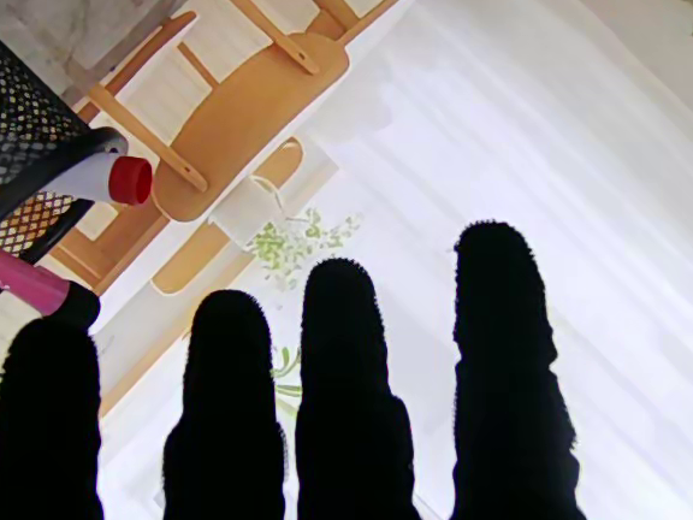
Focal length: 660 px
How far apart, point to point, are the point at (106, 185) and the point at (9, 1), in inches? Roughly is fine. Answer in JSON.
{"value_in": 6}
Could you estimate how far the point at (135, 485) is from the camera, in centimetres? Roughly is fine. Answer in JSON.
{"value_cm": 48}
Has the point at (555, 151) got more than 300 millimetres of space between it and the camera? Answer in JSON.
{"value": true}
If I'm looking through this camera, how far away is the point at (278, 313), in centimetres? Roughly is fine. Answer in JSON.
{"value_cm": 47}
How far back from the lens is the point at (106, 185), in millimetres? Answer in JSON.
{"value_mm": 186}
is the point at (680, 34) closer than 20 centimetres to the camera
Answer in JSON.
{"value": false}
